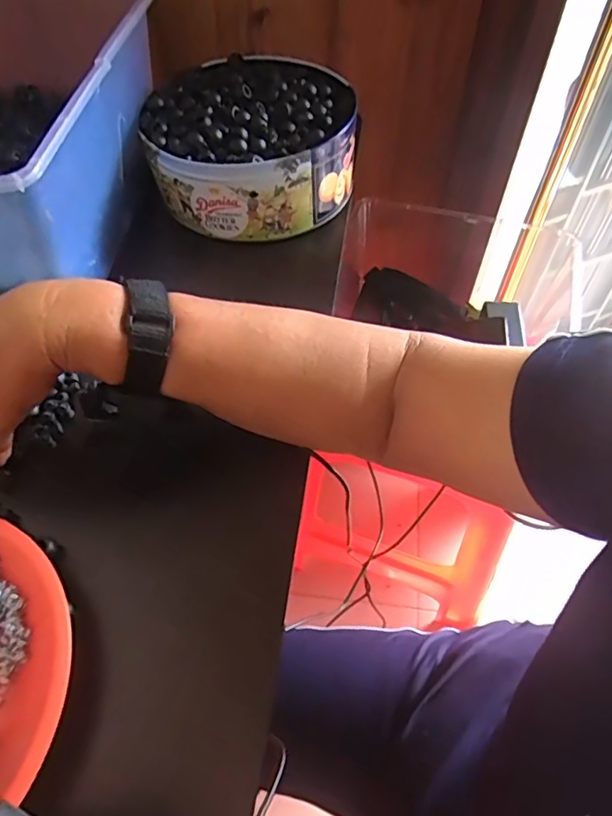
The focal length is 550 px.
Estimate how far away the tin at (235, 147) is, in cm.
51.0
